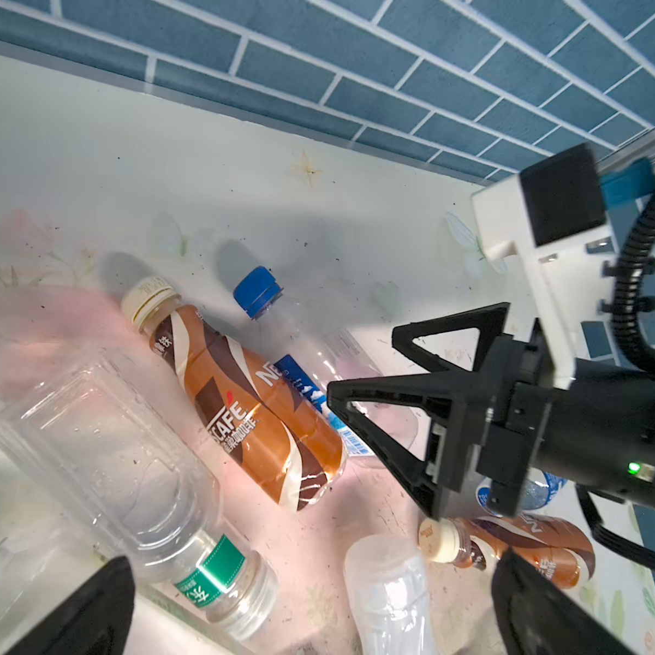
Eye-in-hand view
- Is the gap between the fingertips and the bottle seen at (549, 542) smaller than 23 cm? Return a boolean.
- False
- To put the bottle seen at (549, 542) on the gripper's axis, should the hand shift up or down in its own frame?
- Down
